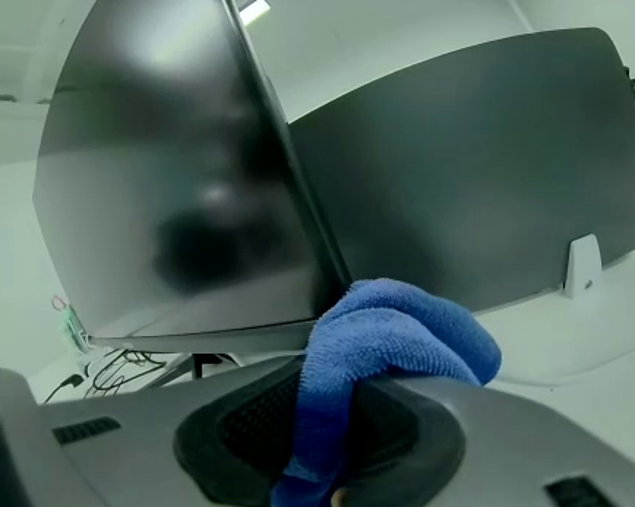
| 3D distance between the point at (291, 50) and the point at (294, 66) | 0.8 feet. |
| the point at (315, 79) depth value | 8.3 feet. |
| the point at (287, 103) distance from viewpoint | 9.0 feet. |
